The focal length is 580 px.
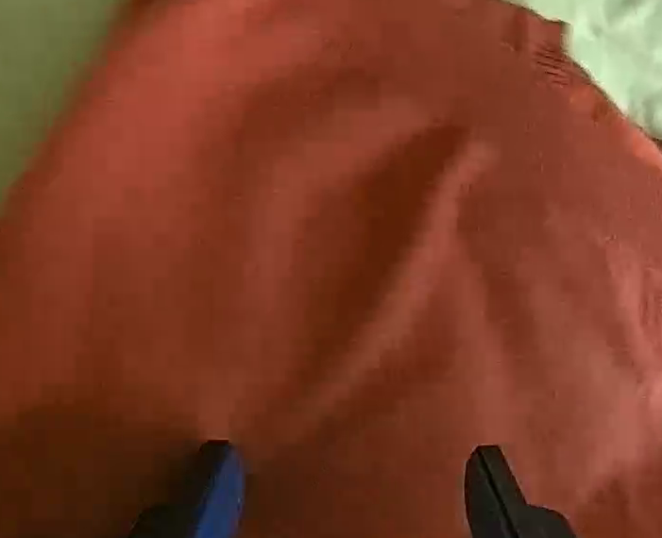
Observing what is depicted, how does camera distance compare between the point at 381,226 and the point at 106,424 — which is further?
the point at 381,226

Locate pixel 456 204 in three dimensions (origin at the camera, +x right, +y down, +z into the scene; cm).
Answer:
(4.1, -2.1, 18.7)

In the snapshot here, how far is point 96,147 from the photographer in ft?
0.42

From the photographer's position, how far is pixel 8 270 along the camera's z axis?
0.371ft

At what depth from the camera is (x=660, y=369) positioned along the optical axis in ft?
0.73

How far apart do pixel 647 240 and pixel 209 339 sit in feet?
0.71

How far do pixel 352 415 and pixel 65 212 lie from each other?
87 millimetres

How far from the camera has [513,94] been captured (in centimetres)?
23.1

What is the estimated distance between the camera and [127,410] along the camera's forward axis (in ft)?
0.39

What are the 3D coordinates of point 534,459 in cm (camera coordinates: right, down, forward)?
(6.5, 6.0, 17.0)

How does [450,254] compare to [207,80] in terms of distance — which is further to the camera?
[450,254]

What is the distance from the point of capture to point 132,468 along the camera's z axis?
117mm

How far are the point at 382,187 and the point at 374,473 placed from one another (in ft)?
0.28

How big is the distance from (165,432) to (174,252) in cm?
4.3

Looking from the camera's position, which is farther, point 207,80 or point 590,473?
point 590,473

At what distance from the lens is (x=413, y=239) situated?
0.558 feet

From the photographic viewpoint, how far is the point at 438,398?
0.517 ft
